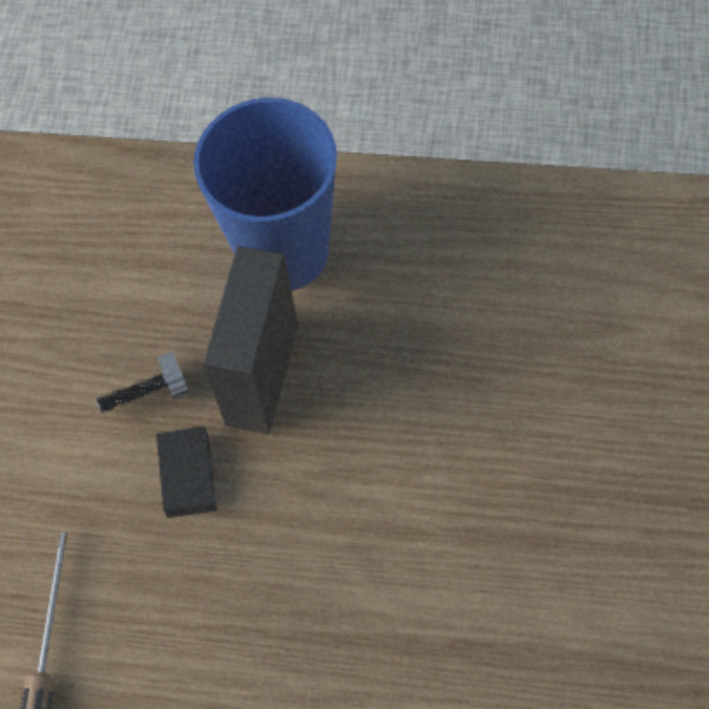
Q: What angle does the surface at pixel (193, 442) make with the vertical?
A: ~90°
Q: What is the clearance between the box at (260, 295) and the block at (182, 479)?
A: ~1.1 cm
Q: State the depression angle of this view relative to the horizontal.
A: ~66°
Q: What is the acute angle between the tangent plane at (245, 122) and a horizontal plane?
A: ~84°
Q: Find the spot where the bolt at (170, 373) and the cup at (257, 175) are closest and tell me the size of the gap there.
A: ~6.9 cm
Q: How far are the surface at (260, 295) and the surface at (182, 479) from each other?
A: ~12.4 cm
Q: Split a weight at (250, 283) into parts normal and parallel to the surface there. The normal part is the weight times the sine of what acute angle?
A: ~90°
